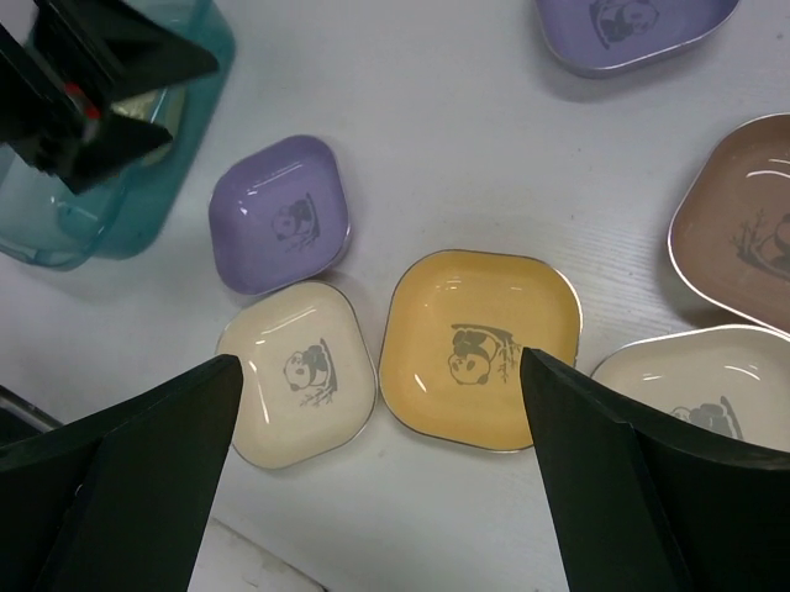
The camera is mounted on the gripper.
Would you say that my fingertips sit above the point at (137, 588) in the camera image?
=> Yes.
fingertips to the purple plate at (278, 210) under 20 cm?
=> No.
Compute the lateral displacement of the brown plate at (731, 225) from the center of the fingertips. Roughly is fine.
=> Right by 25 cm.
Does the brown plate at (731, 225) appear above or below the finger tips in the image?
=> Above.
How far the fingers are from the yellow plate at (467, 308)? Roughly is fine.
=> 26 cm.
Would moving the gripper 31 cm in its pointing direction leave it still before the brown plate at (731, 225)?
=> No.
